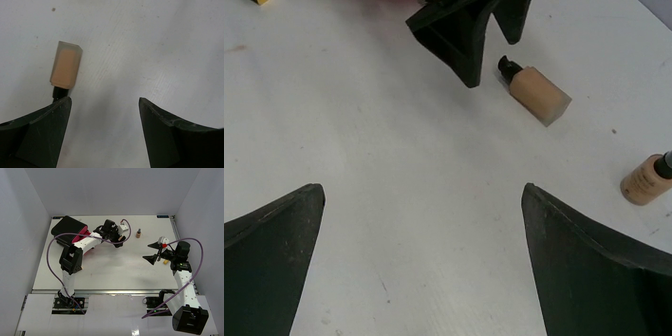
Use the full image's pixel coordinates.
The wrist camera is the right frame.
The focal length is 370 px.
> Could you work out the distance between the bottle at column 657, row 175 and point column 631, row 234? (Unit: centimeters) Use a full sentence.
The 3D distance between the bottle at column 657, row 175 and point column 631, row 234 comes to 6.8 centimeters.
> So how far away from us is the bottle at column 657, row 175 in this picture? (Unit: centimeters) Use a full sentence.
In camera coordinates, the bottle at column 657, row 175 has a depth of 37.3 centimeters.
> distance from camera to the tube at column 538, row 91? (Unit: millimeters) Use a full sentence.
From where the picture was taken, the tube at column 538, row 91 is about 436 millimeters away.
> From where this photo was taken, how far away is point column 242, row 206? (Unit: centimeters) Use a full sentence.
Point column 242, row 206 lies at roughly 35.5 centimeters from the camera.
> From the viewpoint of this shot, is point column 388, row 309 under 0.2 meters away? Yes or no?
no
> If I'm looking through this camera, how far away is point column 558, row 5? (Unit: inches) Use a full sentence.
From the viewpoint of this photo, point column 558, row 5 is 22.2 inches away.
